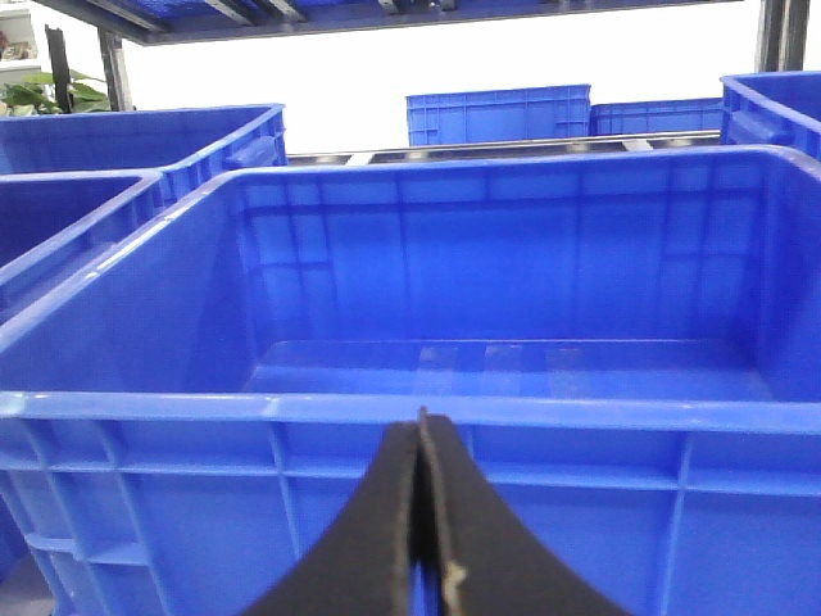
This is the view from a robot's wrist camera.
- jaw tip to the bright blue box at (513, 411) distance: 97 millimeters
